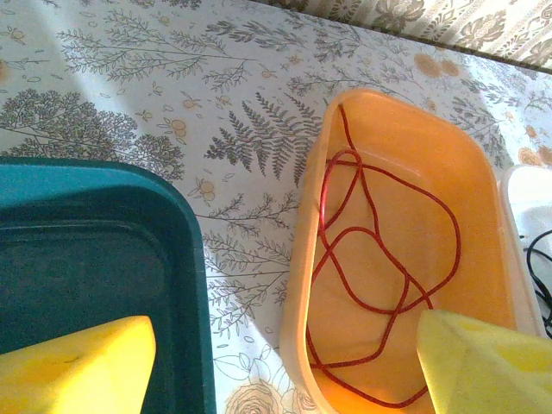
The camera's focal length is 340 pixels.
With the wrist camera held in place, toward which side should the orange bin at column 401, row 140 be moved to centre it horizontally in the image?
left
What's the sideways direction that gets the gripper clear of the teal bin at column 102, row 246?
right
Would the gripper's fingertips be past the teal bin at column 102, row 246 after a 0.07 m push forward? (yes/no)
no
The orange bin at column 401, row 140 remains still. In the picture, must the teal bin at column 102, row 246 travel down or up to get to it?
up
